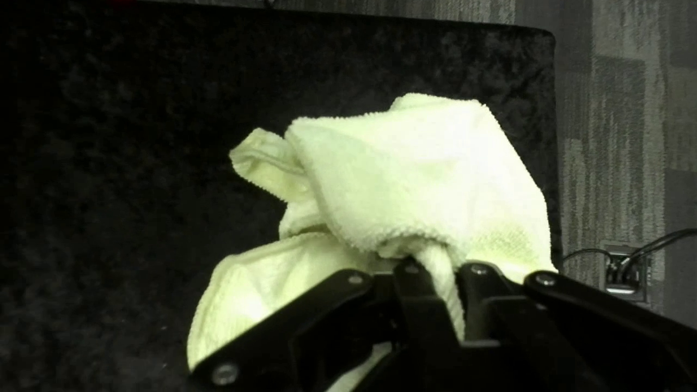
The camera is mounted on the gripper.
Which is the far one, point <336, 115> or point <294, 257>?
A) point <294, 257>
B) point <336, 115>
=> B
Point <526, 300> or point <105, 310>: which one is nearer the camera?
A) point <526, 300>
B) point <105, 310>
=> A
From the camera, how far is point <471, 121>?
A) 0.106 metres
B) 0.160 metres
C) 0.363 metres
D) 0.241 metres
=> B
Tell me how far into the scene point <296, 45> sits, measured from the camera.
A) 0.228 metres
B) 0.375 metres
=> A
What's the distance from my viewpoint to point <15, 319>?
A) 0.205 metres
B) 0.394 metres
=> A
